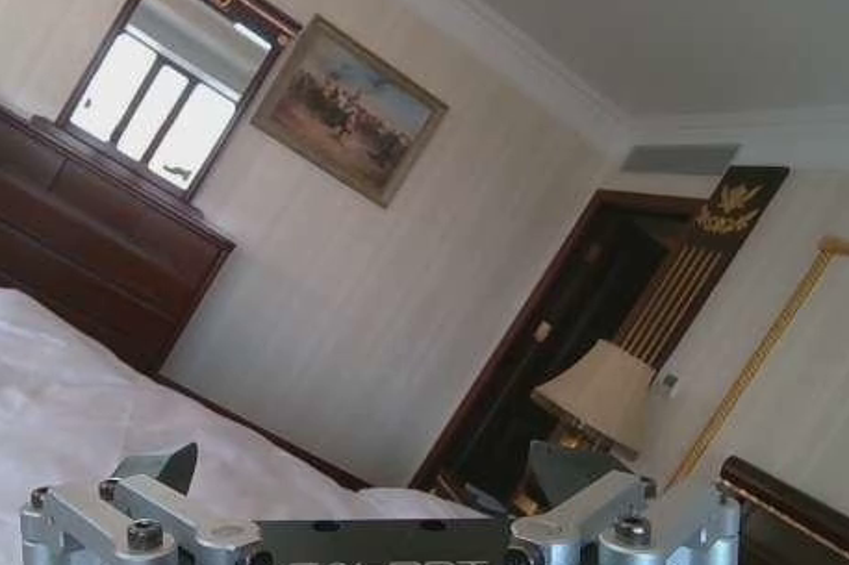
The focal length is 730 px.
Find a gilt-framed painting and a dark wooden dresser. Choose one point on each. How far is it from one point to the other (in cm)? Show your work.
Gilt-framed painting: pixel (336, 104), depth ~ 349.3 cm
Dark wooden dresser: pixel (28, 210), depth ~ 285.9 cm
Gap across the image ~ 134.4 cm
Depth gap = 349.3 - 285.9 = 63.4 cm
Straight-line distance = sqrt(gap across the image**2 + depth gap**2) = sqrt(134.4**2 + 63.4**2) = 148.6 cm
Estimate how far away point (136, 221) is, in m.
2.961
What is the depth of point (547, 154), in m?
3.779
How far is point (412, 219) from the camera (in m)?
3.692
